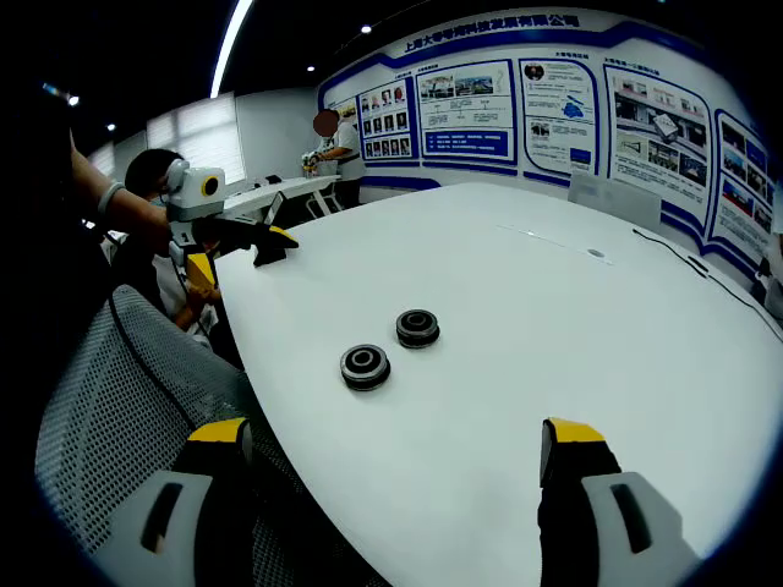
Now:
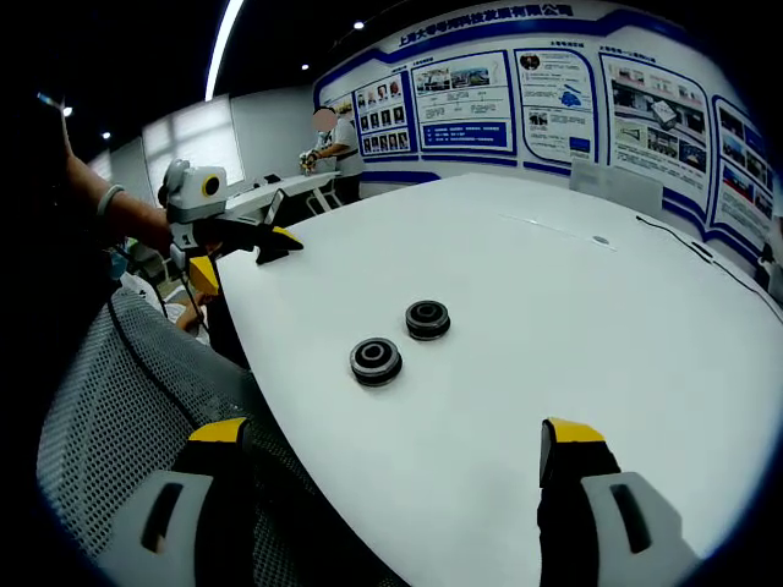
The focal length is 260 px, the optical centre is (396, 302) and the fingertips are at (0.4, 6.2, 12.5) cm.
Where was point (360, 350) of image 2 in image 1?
[350, 356]
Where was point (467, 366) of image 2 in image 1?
[456, 374]
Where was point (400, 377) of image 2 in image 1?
[390, 382]
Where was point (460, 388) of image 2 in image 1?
[448, 395]
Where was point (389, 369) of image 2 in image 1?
[378, 374]
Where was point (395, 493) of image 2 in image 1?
[382, 494]
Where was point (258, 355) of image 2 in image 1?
[253, 355]
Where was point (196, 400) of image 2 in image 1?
[191, 397]
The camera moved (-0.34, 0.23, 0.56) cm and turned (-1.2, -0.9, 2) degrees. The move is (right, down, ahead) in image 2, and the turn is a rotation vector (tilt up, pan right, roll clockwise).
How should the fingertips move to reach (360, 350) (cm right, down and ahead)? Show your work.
Match in image 1: (350, 356)
Lens distortion: small
With the camera's turn undone = (350, 356) rotated by (1.2, 0.9, -2) degrees = (356, 352)
Disparity in x = 356 − 360 = -4 px, too small to triangulate
Depth ≈ 21.7 cm
Right of the camera = (x − centre x) × depth / focal length = (360 − 396) × 21.7 / 260 = -3.0 cm
Down from the camera = (y − centre y) × depth / focal length = (350 − 302) × 21.7 / 260 = 4.0 cm
Offset = (right, down, depth) − fingertips = (-3.0, 4.0, 21.7) − (0.4, 6.2, 12.5) = (-3.4, -2.2, 9.2) cm
Between the fingers? no
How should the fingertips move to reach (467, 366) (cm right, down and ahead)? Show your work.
Match in image 1: (456, 374)
Lens distortion: small
With the camera's turn undone = (456, 374) rotated by (1.2, 0.9, -2) degrees = (462, 366)
Disparity in x = 462 − 467 = -5 px, too small to triangulate
Depth ≈ 21.4 cm
Right of the camera ≈ 6.2 cm
Down from the camera ≈ 5.5 cm
Offset = (right, down, depth) − fingertips = (6.2, 5.5, 21.4) − (0.4, 6.2, 12.5) = (5.8, -0.7, 8.9) cm
Between the fingers? no
